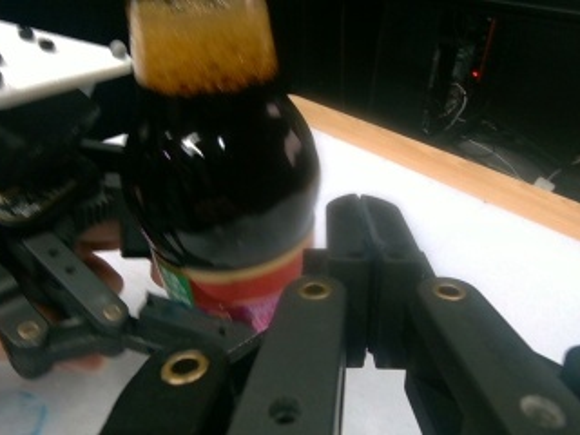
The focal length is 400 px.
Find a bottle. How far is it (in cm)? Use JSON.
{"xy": [220, 171], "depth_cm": 10.9}
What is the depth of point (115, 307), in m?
0.138
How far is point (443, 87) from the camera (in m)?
1.724
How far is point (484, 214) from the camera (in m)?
0.370
